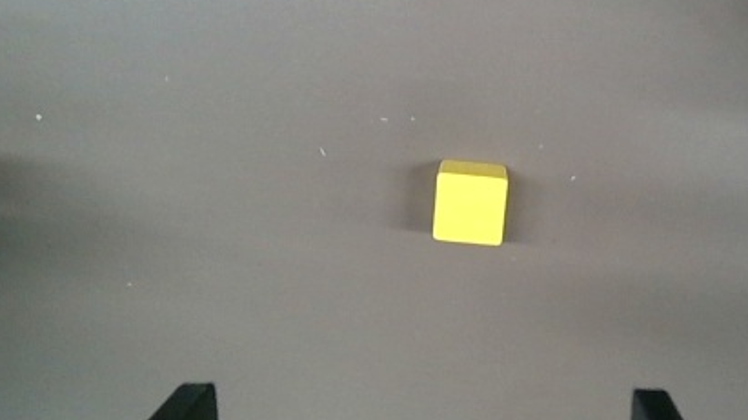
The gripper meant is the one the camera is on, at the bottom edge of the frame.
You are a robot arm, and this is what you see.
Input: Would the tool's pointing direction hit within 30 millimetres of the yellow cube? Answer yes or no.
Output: yes
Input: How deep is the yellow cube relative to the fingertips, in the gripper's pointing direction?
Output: 338 millimetres
